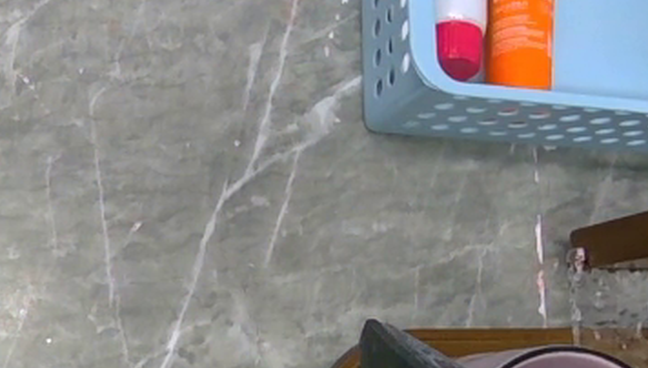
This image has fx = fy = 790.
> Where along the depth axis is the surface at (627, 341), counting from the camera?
35 cm
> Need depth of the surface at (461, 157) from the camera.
41 cm
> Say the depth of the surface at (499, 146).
42 cm
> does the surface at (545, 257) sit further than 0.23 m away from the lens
yes
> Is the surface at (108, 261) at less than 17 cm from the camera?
no
